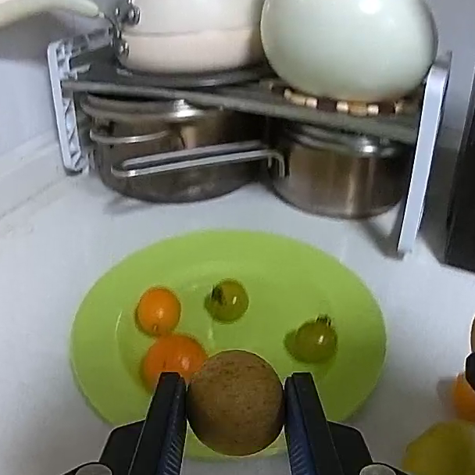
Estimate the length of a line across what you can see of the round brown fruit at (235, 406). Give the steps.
Physical size ≈ 2.6 cm
Opposite edges: (235, 350), (235, 455)
Size in the image = 455 − 350 = 105 px
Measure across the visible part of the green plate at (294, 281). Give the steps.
Physical size ≈ 22.2 cm
Opposite edges: (72, 329), (384, 323)
Size in the image = √((384 − 72)² + (329 − 323)²) = 312 px
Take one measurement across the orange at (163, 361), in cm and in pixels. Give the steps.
Physical size ≈ 4.0 cm
Opposite edges: (141, 368), (204, 350)
Size in the image = √((204 − 141)² + (368 − 350)²) = 66 px
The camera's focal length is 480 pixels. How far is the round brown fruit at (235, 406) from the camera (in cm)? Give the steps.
Depth = focal length × physical size ÷ size in the image = 480 × 2.6 ÷ 105 = 11.9 cm
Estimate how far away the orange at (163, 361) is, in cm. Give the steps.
Depth = focal length × physical size ÷ size in the image = 480 × 4.0 ÷ 66 = 29.1 cm
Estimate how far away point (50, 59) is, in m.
0.46
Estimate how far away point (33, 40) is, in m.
0.46
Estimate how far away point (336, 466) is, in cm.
8.3
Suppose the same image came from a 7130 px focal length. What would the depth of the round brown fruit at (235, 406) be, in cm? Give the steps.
Depth = focal length × physical size ÷ size in the image = 7130 × 2.6 ÷ 105 = 176.6 cm
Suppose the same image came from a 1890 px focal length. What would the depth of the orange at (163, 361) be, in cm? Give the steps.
Depth = focal length × physical size ÷ size in the image = 1890 × 4.0 ÷ 66 = 114.5 cm
